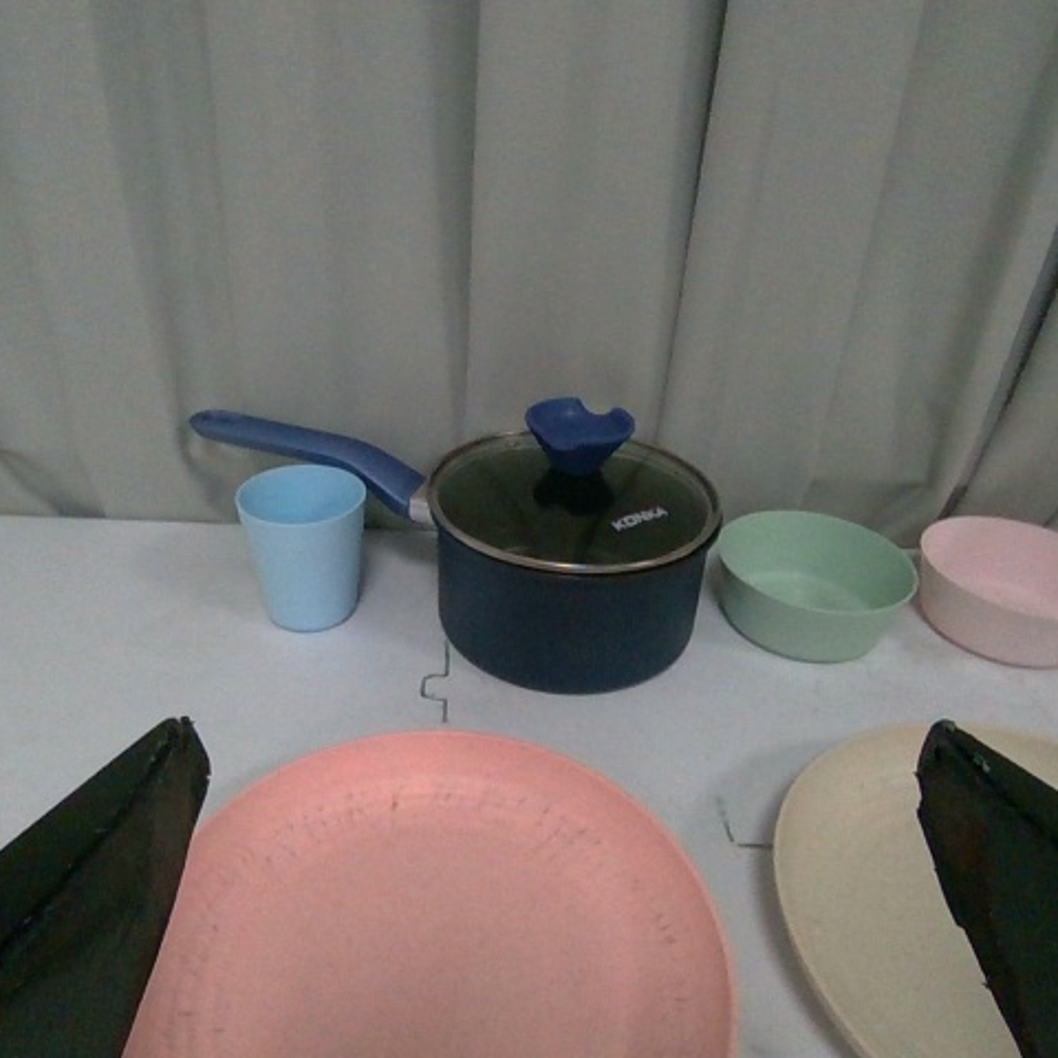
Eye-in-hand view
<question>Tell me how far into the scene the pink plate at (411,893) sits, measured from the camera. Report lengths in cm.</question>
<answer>38.2 centimeters.</answer>
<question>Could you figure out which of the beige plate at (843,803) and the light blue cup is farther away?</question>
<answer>The light blue cup.</answer>
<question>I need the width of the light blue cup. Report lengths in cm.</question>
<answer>6.5 centimeters.</answer>
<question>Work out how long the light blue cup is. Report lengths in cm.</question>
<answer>10.3 centimeters.</answer>
